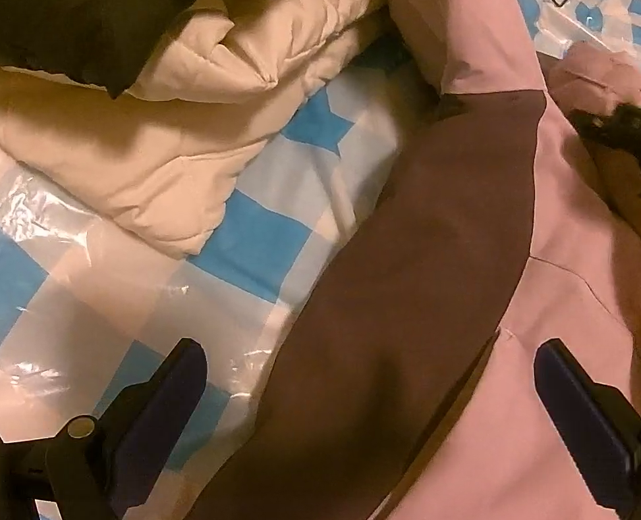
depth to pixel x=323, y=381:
0.173 m
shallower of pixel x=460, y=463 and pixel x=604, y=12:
pixel x=460, y=463
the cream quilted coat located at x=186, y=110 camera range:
0.165 m
